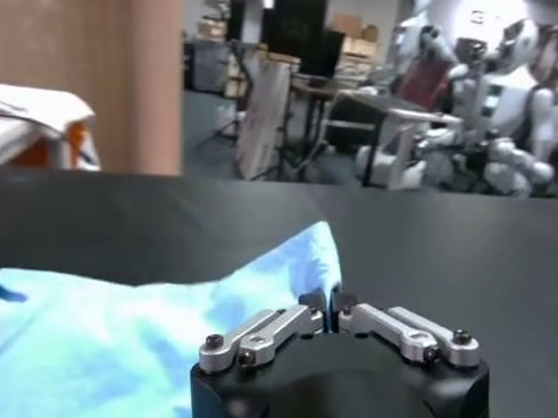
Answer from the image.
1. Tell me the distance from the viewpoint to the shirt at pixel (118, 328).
approximately 25.6 cm
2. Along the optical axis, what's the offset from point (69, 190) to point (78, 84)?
approximately 114.2 cm
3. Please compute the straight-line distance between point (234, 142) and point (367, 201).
approximately 298.2 cm
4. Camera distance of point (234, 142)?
approximately 346.9 cm
